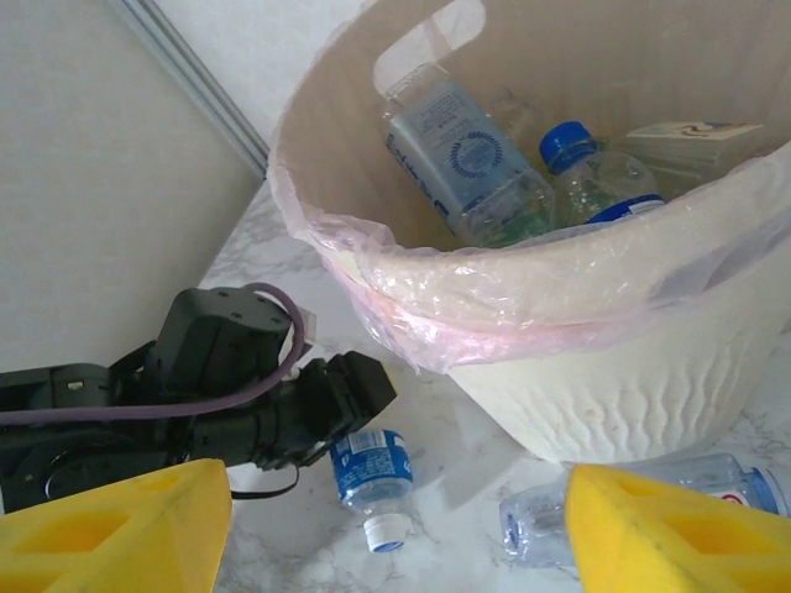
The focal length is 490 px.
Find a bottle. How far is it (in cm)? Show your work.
Position in the image: (372, 468)
Endpoints: (340, 499), (412, 483)
Size in the image = sqrt((412 - 340)^2 + (499 - 483)^2) = 74 px
Physical size ≈ 6.0 cm
Distance from the camera = focal length * physical size / size in the image = 490 * 6.0 / 74 = 39.7 cm
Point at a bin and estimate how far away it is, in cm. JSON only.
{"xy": [616, 342], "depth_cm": 17.3}
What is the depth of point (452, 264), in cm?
15.3
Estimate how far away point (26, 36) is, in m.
0.613
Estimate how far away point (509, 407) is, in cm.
27.7
